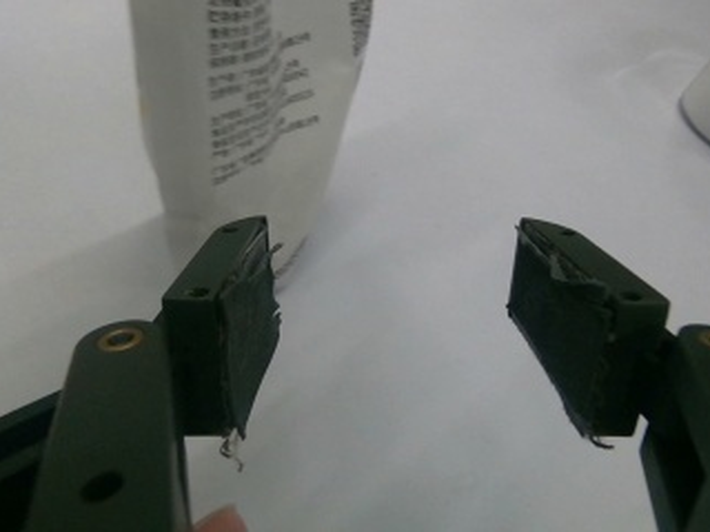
### Say the depth of the spot at 340,158. Answer in meters. Round it.
0.21 m

### Say how far the spot at 493,216 is from the spot at 682,428. Answer in meters. Round it.
0.15 m

### Say whether the spot at 513,382 sits closer to the lens than the spot at 132,160 does.
yes

### Can you tell how far the spot at 682,428 is from the camera? Answer in meters. Round it.
0.07 m

### In this image, which is closer: the spot at 296,477 or the spot at 429,116?
the spot at 296,477

### Estimate how far the spot at 429,116 lies from the spot at 340,158 in the physical scene. Answer in meters. Round it.
0.06 m

### What's the camera's distance to the spot at 493,216? Answer in meters. Round it.
0.21 m

